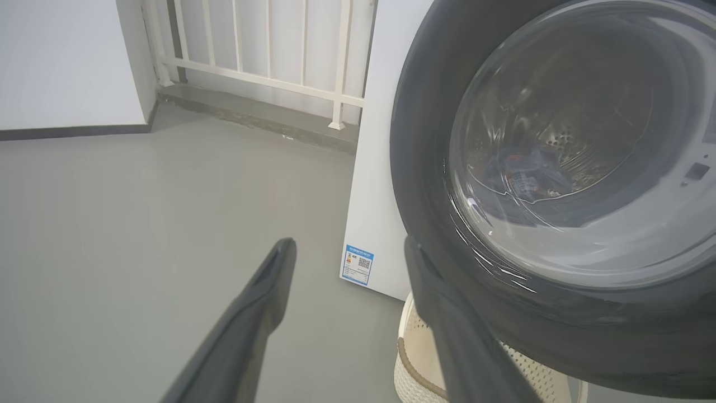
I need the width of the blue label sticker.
Approx. 63 mm

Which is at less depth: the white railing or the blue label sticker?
The blue label sticker

